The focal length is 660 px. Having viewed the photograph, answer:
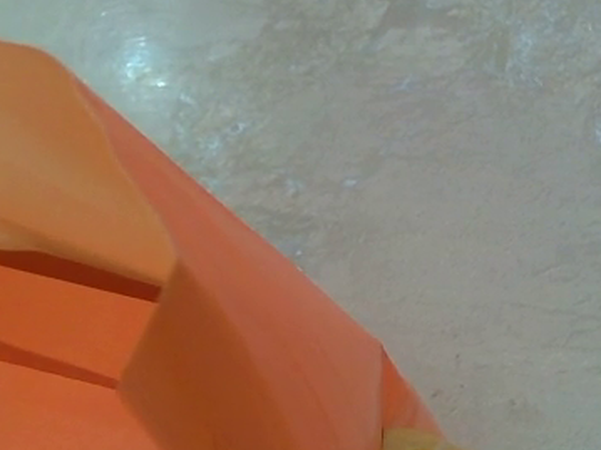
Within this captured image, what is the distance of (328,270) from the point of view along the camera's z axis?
0.27 metres

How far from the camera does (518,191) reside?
10.04 inches

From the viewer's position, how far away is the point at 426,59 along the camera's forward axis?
0.29 m

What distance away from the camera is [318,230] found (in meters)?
0.28

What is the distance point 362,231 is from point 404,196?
0.02m

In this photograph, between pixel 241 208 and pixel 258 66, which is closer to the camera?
pixel 241 208

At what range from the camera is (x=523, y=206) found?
9.93 inches

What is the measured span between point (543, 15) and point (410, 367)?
16.3 cm

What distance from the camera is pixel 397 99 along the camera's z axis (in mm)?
288

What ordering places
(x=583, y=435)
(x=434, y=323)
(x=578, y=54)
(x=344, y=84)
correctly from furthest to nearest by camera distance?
(x=344, y=84)
(x=578, y=54)
(x=434, y=323)
(x=583, y=435)

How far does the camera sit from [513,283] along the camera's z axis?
0.24m

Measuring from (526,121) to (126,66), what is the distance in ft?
0.66

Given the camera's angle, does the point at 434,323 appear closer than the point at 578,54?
Yes

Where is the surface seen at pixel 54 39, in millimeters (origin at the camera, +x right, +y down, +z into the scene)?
(-130, -99, 368)

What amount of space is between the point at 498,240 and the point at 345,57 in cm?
11.4

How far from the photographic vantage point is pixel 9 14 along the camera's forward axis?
38.6 centimetres

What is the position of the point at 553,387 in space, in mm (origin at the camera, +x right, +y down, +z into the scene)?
(90, 58, 225)
